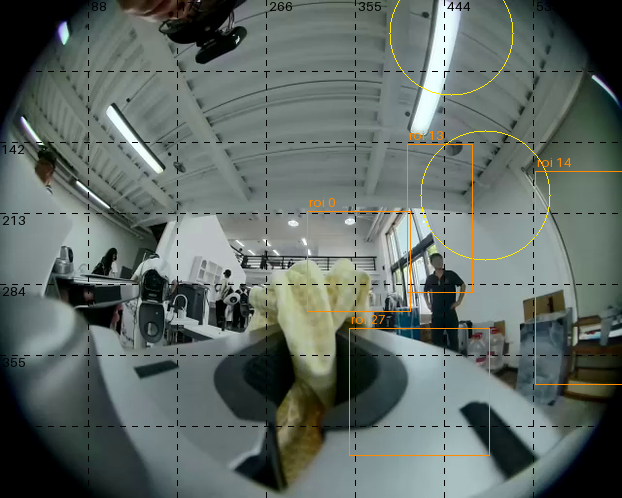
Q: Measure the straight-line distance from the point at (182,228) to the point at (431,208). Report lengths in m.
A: 4.68m
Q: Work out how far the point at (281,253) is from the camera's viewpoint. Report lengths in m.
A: 7.98m
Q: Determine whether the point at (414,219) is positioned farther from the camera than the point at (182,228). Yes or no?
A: Yes
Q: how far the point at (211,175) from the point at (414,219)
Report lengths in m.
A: 5.47m
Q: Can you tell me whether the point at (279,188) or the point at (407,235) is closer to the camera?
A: The point at (279,188)
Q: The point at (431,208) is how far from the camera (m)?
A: 2.02m
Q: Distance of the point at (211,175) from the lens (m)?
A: 1.90m
